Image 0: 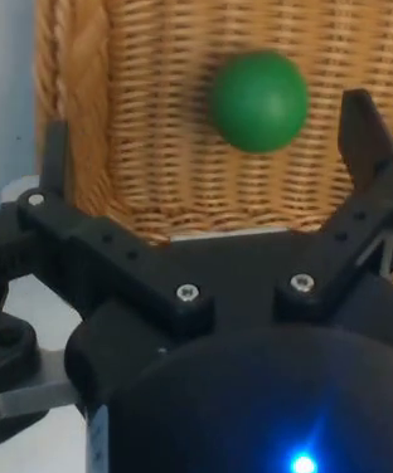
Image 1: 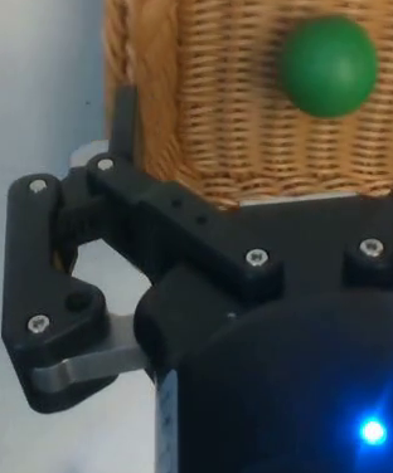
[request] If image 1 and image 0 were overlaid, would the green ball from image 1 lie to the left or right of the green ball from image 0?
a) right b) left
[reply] a)
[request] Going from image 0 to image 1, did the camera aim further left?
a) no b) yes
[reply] b)
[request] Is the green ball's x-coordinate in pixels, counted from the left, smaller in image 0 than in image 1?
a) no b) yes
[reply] b)
